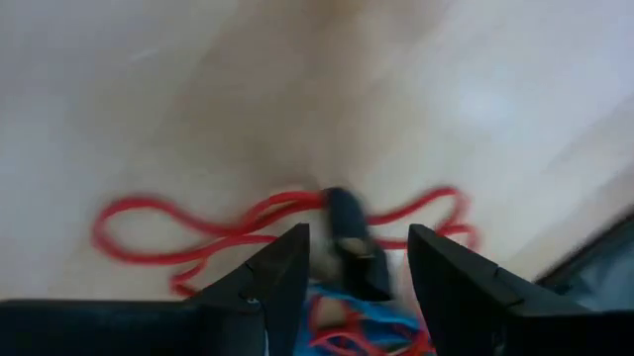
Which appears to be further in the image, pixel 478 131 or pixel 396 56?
pixel 478 131

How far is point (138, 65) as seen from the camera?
0.083 m

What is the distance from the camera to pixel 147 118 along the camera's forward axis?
0.300 ft

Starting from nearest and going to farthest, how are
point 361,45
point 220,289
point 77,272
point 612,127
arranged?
point 220,289
point 361,45
point 77,272
point 612,127

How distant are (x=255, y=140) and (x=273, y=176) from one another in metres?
0.016

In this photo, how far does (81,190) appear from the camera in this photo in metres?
0.098

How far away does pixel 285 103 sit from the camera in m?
0.100

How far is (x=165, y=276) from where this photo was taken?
5.04 inches

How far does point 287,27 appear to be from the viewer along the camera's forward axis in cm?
8.7

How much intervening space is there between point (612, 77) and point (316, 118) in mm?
124

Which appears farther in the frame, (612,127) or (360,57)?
(612,127)

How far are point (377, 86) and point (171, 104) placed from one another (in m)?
0.063

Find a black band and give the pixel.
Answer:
(349,235)

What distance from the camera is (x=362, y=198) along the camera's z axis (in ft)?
0.430

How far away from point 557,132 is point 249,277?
5.74 inches

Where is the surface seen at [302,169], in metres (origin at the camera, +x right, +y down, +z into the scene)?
(-0.006, -0.004, 0.116)

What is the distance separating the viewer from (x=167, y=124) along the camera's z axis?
0.308 feet

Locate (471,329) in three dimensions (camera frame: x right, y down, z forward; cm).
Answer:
(2.8, 2.7, 5.8)
